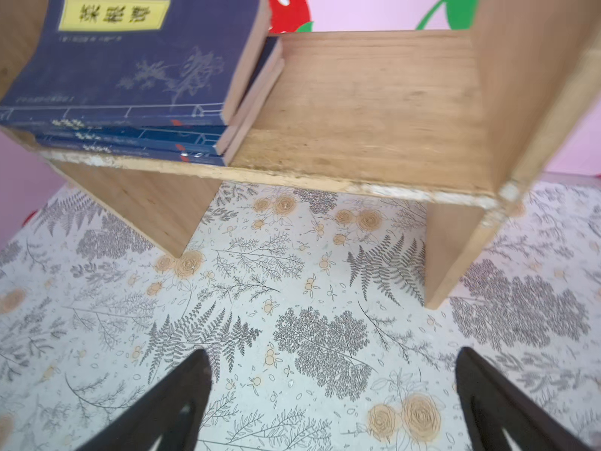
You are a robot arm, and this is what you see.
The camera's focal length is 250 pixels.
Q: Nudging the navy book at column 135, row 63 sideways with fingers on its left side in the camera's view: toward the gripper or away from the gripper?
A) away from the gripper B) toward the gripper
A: B) toward the gripper
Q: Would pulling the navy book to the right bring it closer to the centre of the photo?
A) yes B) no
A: A) yes
